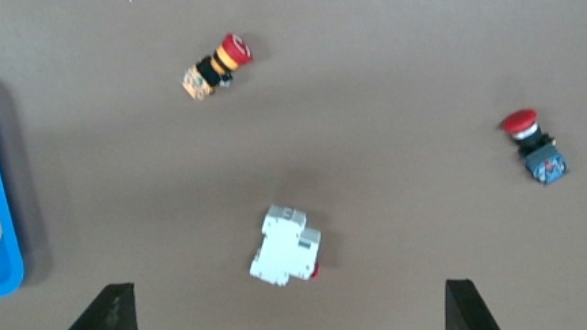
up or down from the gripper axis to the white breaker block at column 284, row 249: down
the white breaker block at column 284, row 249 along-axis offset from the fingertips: 16.0 in
